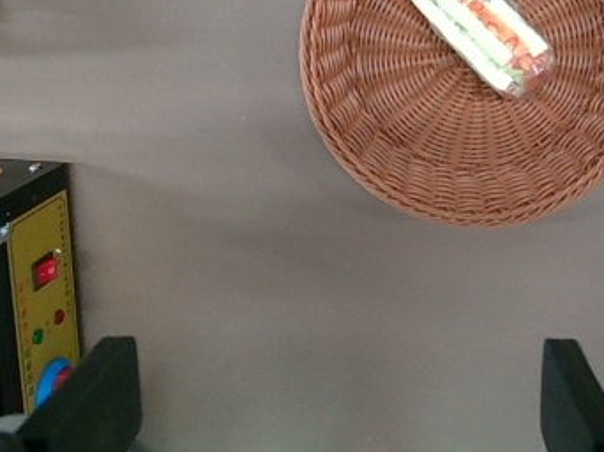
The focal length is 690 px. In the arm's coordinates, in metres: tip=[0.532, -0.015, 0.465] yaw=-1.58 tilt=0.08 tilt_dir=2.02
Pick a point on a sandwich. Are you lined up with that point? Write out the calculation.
Sandwich: at (475, 18)
Going straight down, the gripper lands at: (414, 86)
Offset right in the image ≈ 0.049 m
Offset up in the image ≈ 0.062 m
Image right, in the arm's axes = (cos(yaw), sin(yaw)) = (cos(-1.58), sin(-1.58)) = (-0.009, -1.000)
Image up, in the arm's axes = (-sin(yaw), cos(yaw)) = (1.000, -0.009)
Move = offset right × image right + offset up × image up = 0.049 × (-0.009, -1.000) + 0.062 × (1.000, -0.009) = (0.062, -0.050) m
Target = tip + move = (0.532, -0.015) + (0.062, -0.050) = (0.594, -0.065) m
Length of the move = √(0.062² + (-0.050)²) = 0.080 m
Lined up (within 0.02 m)? 0.080 ≥ 0.02, so no
